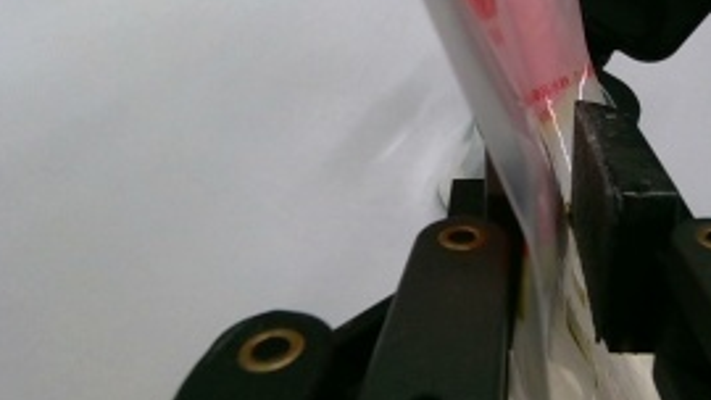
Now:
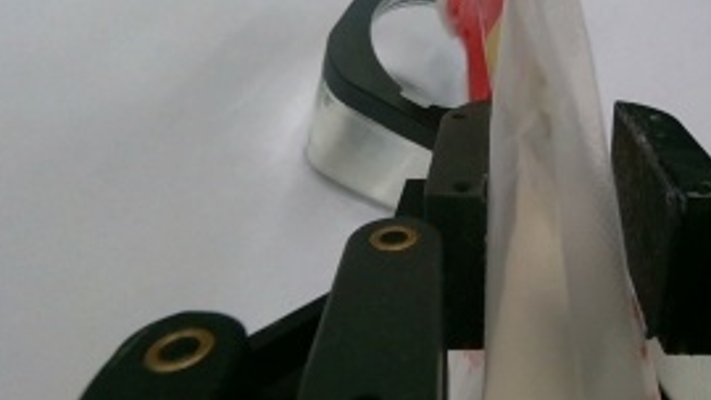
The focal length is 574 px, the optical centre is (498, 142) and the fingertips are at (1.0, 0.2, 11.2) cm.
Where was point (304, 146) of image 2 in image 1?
[435, 192]
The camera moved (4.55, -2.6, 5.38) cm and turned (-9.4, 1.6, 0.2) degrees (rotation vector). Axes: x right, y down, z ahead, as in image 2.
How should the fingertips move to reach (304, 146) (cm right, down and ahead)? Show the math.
Same point in image 1: (435, 192)
Lens distortion: small
Corrected for the turn = (435, 192) rotated by (9.4, -1.6, -0.2) degrees = (419, 98)
Parallax in x = 419 - 304 = 115 px
Pixels from centre = 419 - 498 = -79 px
Depth = (focal length × move right - pixels from centre × move ahead) / parallax = (574 × 4.55 - (-79) × 5.38) / 115 = (2611.7 - (-425.02)) / 115 = 3036.72 / 115 = 26.4 cm
Right of the camera = (x - centre x) × depth / focal length = (304 - 498) × 26.4 / 574 = -8.9 cm
Down from the camera = (y - centre y) × depth / focal length = (146 - 142) × 26.4 / 574 = 0.2 cm
Offset = (right, down, depth) - fingertips = (-8.9, 0.2, 26.4) - (1.0, 0.2, 11.2) = (-9.9, 0.0, 15.2) cm
Is that point where the fingertips would close? no
